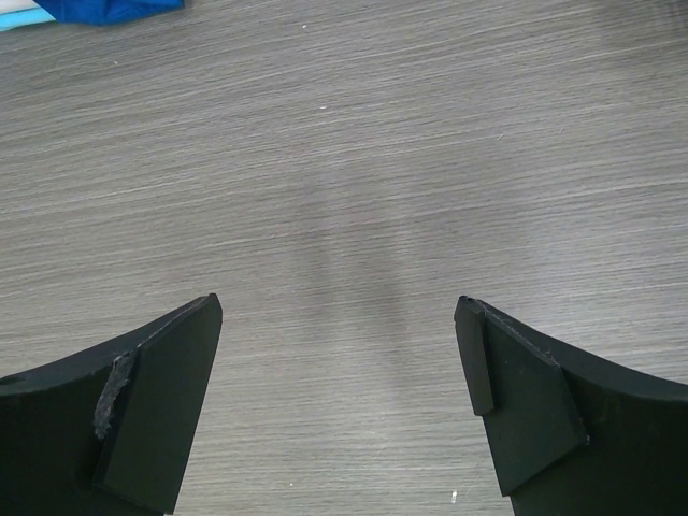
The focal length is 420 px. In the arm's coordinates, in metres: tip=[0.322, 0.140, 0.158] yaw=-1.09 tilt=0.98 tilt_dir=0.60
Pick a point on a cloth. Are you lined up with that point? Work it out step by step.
Cloth: pixel (37, 16)
Where the gripper would land, going straight down: (379, 303)
Gap right in the picture ≈ -0.259 m
Gap up in the picture ≈ 0.219 m
Picture right, in the arm's axes = (cos(yaw), sin(yaw)) = (cos(-1.09), sin(-1.09)) = (0.462, -0.887)
Picture up, in the arm's axes = (-sin(yaw), cos(yaw)) = (0.887, 0.462)
Move = gap right × picture right + gap up × picture up = -0.259 × (0.462, -0.887) + 0.219 × (0.887, 0.462) = (0.075, 0.331) m
New position = tip + move = (0.322, 0.140) + (0.075, 0.331) = (0.397, 0.471) m
Length of the move = √(0.075² + 0.331²) = 0.339 m
Lined up (within 0.02 m)? 0.339 ≥ 0.02, so no
